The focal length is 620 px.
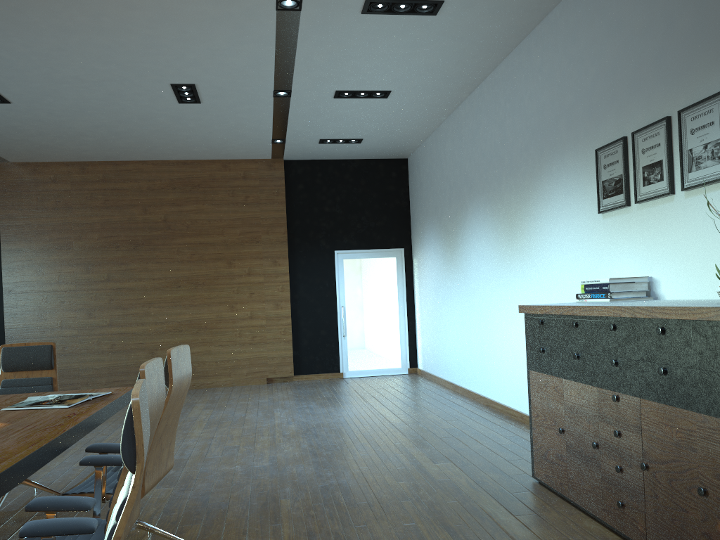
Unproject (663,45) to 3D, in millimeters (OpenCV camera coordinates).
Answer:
(1897, -1585, 3895)

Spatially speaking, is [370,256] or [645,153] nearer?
[645,153]

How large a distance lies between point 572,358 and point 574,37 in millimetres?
2782

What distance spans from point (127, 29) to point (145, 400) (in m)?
4.53

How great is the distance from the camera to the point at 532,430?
14.2ft

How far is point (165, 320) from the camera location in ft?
32.9

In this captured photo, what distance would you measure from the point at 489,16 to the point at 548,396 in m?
3.34

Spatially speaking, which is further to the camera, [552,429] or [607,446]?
[552,429]

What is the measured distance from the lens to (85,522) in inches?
77.2

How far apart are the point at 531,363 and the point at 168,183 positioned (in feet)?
24.7

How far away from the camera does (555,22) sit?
527 cm

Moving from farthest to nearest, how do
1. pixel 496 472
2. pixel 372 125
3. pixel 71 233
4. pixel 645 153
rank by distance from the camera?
pixel 71 233 → pixel 372 125 → pixel 496 472 → pixel 645 153

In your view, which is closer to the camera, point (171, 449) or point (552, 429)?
point (171, 449)

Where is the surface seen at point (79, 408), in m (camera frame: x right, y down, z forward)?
(-1.55, 0.61, 3.44)

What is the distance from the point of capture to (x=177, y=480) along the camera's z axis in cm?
479

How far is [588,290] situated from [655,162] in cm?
93

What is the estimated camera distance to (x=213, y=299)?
10.1m

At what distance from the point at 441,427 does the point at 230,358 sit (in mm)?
4891

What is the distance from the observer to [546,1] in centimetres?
514

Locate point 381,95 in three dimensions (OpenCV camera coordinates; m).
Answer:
(0.25, -2.40, 7.34)

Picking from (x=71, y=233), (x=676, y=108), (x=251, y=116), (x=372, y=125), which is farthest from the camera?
(x=71, y=233)

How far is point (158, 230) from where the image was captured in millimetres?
10025

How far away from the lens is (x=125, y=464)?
1567mm
